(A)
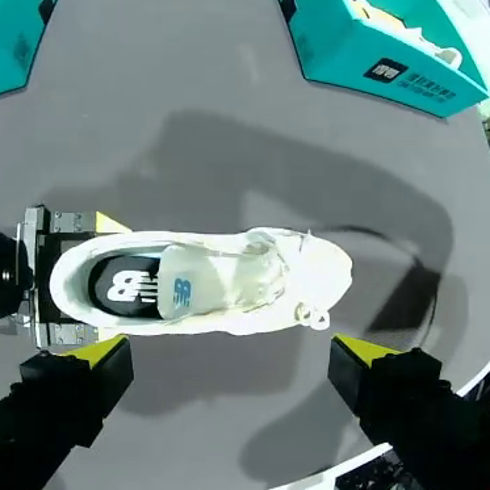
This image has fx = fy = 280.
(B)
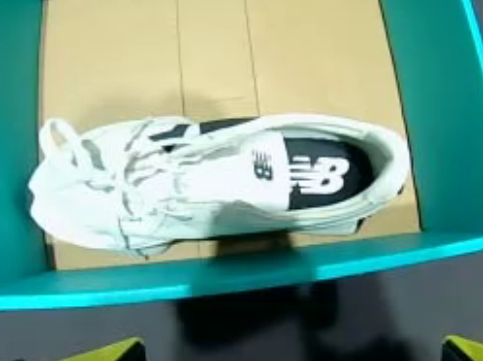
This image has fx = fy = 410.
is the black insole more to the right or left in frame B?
right

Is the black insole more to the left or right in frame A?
left

